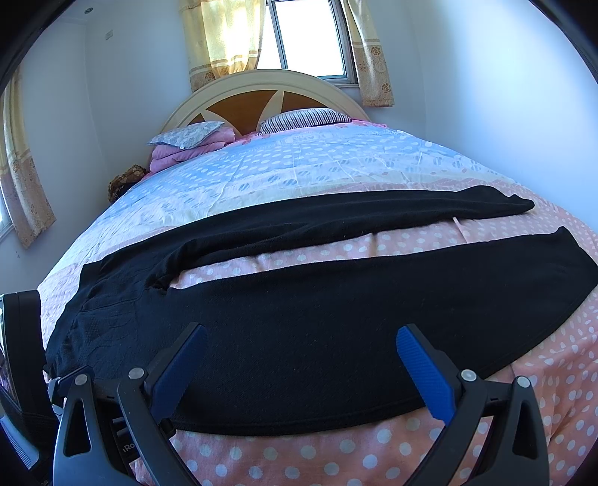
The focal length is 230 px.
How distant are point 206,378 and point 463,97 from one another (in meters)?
1.984

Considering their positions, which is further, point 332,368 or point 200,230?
point 200,230

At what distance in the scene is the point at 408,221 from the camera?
9.73 inches

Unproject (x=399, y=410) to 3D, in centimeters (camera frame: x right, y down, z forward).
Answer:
(6.0, 9.4, 10.9)

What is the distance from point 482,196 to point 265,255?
0.365 meters

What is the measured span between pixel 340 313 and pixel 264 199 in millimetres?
313

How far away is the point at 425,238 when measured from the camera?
224mm

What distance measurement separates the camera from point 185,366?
0.082 m

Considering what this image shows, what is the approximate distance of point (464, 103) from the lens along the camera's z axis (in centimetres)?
105.9

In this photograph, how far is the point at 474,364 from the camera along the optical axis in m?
0.111

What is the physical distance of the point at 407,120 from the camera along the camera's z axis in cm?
159.7

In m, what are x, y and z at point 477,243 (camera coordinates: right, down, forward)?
(0.187, -0.014, 0.191)

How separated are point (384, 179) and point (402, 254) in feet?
0.877

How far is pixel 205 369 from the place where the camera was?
0.496 ft

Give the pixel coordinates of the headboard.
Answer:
[262,94]

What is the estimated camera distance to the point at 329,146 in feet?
2.370

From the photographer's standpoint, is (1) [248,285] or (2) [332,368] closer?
(2) [332,368]

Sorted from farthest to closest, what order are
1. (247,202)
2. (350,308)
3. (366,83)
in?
(366,83) → (247,202) → (350,308)

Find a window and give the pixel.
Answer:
[307, 37]
